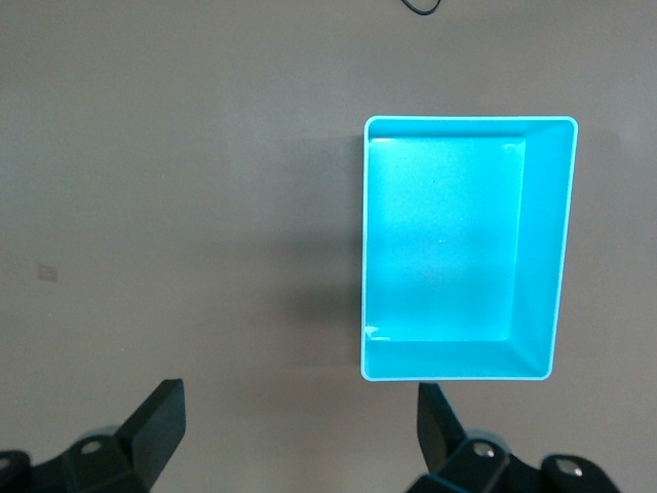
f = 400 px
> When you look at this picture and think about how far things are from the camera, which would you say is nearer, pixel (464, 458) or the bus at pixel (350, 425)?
no bus in this image
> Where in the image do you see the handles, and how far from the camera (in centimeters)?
not in frame
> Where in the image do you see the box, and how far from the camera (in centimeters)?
(541, 247), 50.9 centimetres
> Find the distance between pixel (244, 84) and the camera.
53.3 centimetres
